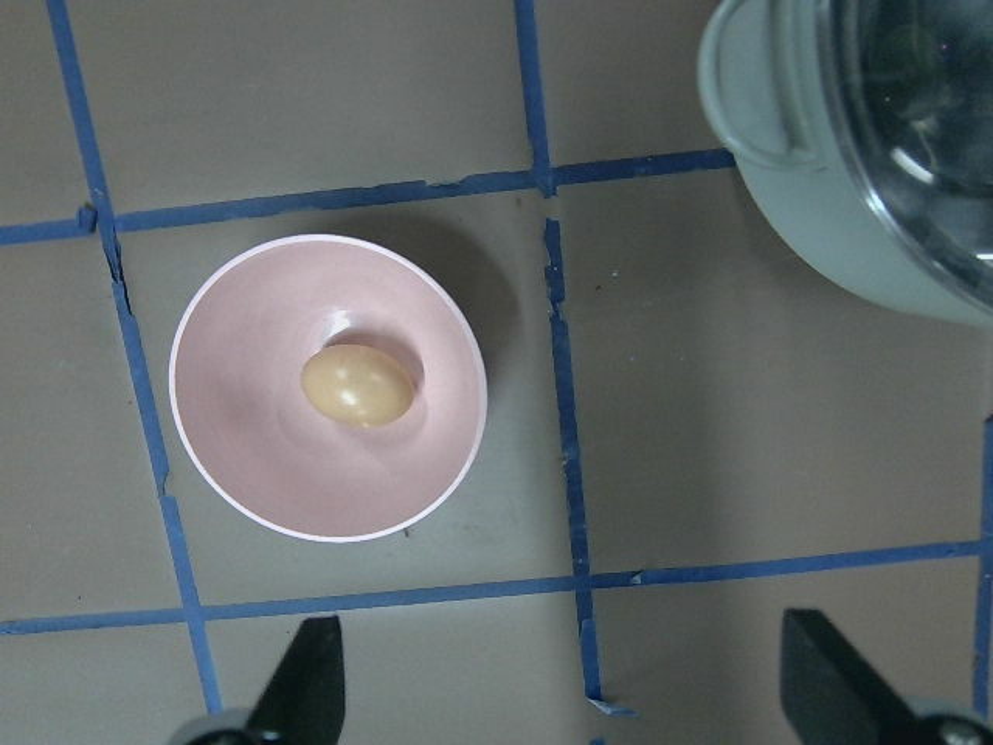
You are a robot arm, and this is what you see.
What distance separates the egg seen at column 352, row 384 from the camera? Reply in plain English.
The depth is 37.0 centimetres.
left or right of the jaws: the egg seen at column 352, row 384
Reply in plain English.
Left!
